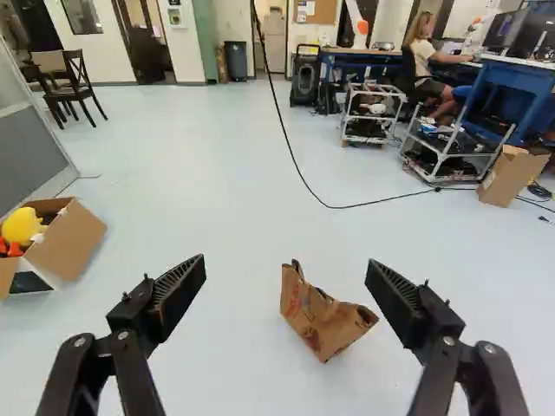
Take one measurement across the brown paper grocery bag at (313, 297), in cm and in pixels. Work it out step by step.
True span ≈ 36.4 cm
Endpoints: (285, 264), (352, 343)
Span in the image = √((352 - 285)² + (343 - 264)²) = 104 px
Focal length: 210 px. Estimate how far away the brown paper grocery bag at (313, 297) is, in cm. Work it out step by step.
Distance from the camera = focal length · true span / span in the image = 210 · 36.4 / 104 = 73.5 cm
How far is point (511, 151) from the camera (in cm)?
155.5
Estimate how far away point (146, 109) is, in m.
3.638
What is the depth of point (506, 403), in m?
0.074
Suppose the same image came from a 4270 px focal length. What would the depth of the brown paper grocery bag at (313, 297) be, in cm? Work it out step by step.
Distance from the camera = focal length · true span / span in the image = 4270 · 36.4 / 104 = 1494.5 cm
